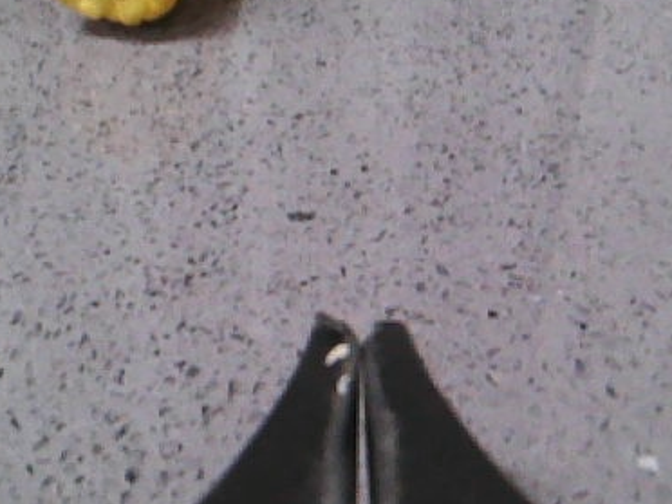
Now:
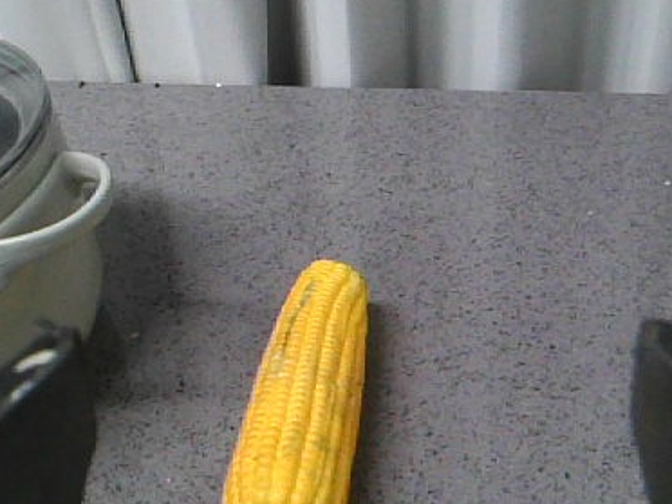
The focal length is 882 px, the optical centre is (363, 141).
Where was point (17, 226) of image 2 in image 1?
out of view
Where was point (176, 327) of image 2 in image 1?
out of view
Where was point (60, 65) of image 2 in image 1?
out of view
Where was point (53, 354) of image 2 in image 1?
on the gripper
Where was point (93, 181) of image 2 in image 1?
out of view
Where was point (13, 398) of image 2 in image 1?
on the gripper
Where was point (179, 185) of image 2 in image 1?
out of view
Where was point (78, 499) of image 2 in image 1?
on the gripper
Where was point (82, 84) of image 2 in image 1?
out of view
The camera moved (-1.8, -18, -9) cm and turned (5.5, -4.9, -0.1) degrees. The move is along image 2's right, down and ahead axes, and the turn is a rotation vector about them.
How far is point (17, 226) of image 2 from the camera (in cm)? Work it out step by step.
In image 1: out of view, so can't triangulate
Depth ≈ 37.0 cm
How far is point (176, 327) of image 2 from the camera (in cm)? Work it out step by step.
In image 1: out of view, so can't triangulate
Depth ≈ 48.9 cm
